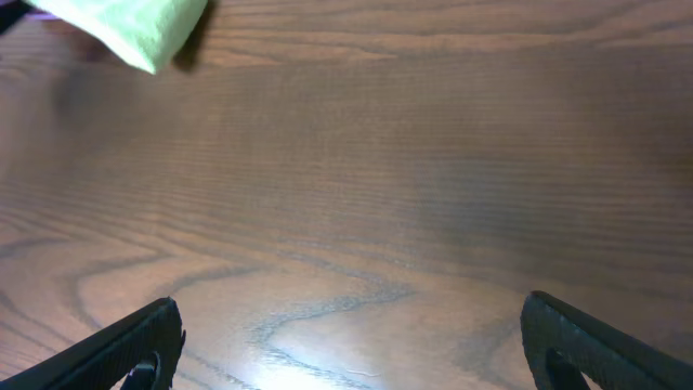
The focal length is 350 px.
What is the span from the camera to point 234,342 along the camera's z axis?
0.804ft

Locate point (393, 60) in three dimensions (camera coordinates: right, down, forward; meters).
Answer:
(0.040, -0.106, 0.280)

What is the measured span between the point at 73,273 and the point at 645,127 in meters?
0.446

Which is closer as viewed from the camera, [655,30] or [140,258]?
[655,30]

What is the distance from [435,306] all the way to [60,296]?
31.4 centimetres

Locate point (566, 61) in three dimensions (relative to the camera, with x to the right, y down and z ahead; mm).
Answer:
(154, -91, 240)

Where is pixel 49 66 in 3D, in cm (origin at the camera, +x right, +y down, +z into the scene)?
(-34.7, -15.0, 41.1)

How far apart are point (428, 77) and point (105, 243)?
1.002 feet

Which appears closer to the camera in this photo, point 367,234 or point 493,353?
point 493,353

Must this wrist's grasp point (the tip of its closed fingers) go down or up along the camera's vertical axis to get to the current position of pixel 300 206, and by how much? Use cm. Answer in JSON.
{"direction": "up", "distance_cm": 2.5}

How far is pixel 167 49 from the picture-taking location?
1.110ft

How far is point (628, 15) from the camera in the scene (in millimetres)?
238

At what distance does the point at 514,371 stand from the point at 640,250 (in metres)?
0.098

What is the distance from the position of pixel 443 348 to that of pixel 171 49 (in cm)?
35.3

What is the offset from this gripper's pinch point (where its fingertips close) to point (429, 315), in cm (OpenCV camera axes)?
(5.3, 4.0, 12.1)

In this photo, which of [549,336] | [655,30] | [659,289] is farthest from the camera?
[655,30]

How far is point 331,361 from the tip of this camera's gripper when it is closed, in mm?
147

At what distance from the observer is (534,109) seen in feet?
0.775

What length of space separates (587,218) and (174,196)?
0.304m

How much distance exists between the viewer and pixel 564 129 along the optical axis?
0.744ft

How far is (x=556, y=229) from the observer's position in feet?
0.690

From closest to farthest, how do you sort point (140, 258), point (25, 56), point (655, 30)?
point (655, 30)
point (140, 258)
point (25, 56)

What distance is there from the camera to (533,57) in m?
0.247

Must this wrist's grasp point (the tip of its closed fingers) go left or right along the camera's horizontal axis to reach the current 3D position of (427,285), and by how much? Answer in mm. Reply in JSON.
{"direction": "right", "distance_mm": 53}

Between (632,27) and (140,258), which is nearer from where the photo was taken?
(632,27)

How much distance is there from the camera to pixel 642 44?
0.751 ft

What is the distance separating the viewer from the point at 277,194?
0.893 feet
